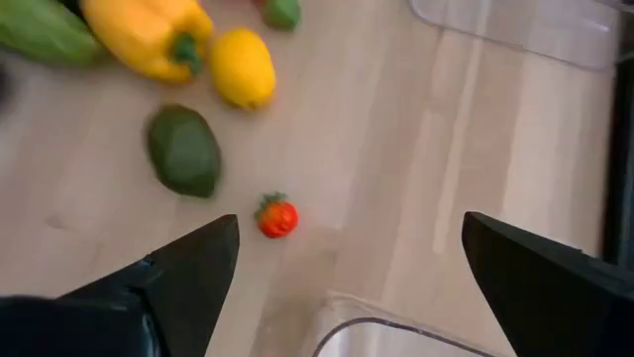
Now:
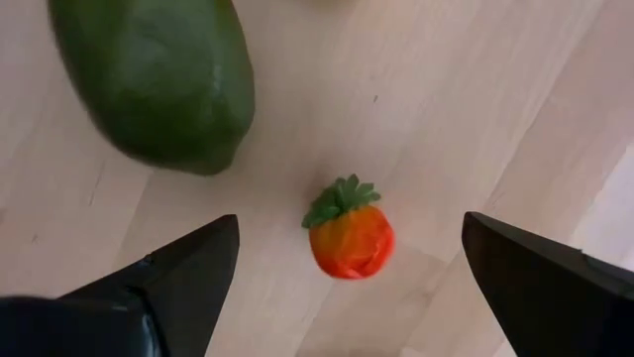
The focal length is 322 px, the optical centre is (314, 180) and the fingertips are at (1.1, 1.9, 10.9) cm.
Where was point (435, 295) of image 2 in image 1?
[338, 250]
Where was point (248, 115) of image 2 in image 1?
[218, 169]
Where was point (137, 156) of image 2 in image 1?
[175, 187]
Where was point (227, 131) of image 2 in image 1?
[212, 177]
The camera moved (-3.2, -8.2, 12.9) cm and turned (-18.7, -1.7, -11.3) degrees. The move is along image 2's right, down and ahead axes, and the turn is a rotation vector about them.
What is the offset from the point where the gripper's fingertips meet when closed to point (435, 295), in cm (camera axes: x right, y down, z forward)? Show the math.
Same point in image 1: (338, 250)
Lens distortion: small
With the camera's turn undone = (338, 250) rotated by (18.7, 1.7, 11.3) degrees = (343, 149)
Shift in y = 149 − 295 = -146 px
Pixels from centre = 149 − 180 = -31 px
Depth = (focal length × move down − pixels from centre × move ahead) / shift = (322 × (-8.2) − (-31) × 12.9) / (-146) = (-2640.4 − (-399.9)) / (-146) = -2240.5 / (-146) = 15.3 cm
Right of the camera = (x − centre x) × depth / focal length = (435 − 314) × 15.3 / 322 = 5.7 cm
Down from the camera = (y − centre y) × depth / focal length = (295 − 180) × 15.3 / 322 = 5.5 cm
From the fingertips = (right, down, depth) − fingertips = (5.7, 5.5, 15.3) − (1.1, 1.9, 10.9) = (4.6, 3.6, 4.4) cm
Between the fingers? no
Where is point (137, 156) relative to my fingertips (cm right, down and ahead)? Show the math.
Same point in image 1: (175, 187)
Lens distortion: small
With the camera's turn undone = (175, 187) rotated by (18.7, 1.7, 11.3) degrees = (190, 51)
Shift in y = 51 − 156 = -105 px
Pixels from centre = 51 − 180 = -129 px
Depth = (focal length × move down − pixels from centre × move ahead) / shift = (322 × (-8.2) − (-129) × 12.9) / (-105) = (-2640.4 − (-1664.1)) / (-105) = -976.3 / (-105) = 9.3 cm
Right of the camera = (x − centre x) × depth / focal length = (137 − 314) × 9.3 / 322 = -5.1 cm
Down from the camera = (y − centre y) × depth / focal length = (156 − 180) × 9.3 / 322 = -0.7 cm
From the fingertips = (right, down, depth) − fingertips = (-5.1, -0.7, 9.3) − (1.1, 1.9, 10.9) = (-6.2, -2.6, -1.6) cm
Between the fingers? no
